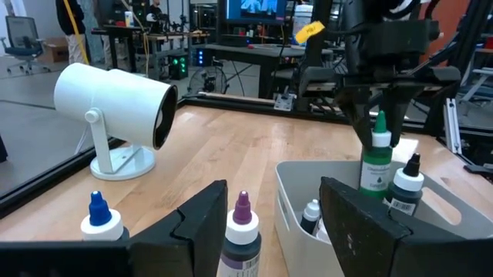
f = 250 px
After a horizontal flip of the picture, which one should I tell a viewer is the rightmost, the purple-capped bottle @ (240,255) or the blue-capped bottle @ (102,225)?
the blue-capped bottle
With pixel x growing to the right, is the blue-capped bottle @ (102,225)'s x-coordinate smaller or larger than the gripper's in the camera image?
smaller
